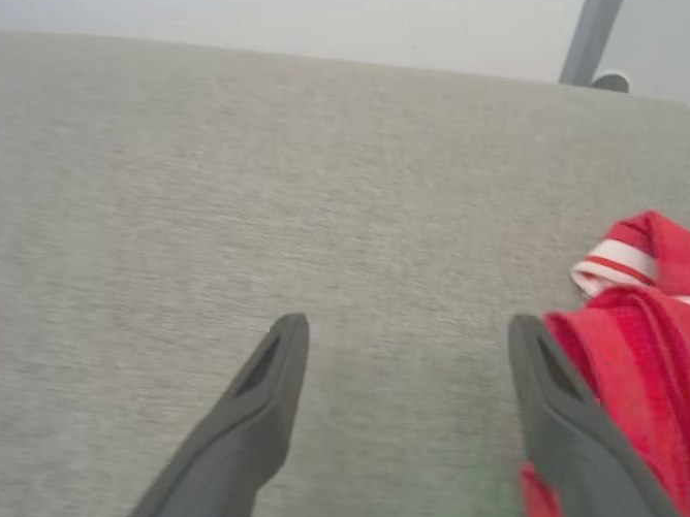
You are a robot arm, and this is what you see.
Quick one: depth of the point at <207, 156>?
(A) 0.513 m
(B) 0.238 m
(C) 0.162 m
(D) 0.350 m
(B) 0.238 m
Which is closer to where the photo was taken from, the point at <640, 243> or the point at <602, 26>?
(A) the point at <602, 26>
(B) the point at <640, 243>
(B) the point at <640, 243>
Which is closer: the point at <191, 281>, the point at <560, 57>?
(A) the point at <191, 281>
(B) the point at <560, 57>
(A) the point at <191, 281>
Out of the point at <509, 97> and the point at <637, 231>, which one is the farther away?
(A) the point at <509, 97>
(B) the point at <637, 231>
(A) the point at <509, 97>
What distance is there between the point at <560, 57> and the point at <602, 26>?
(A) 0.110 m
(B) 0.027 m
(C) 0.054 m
(C) 0.054 m
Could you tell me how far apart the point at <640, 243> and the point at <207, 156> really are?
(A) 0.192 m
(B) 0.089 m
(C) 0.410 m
(A) 0.192 m
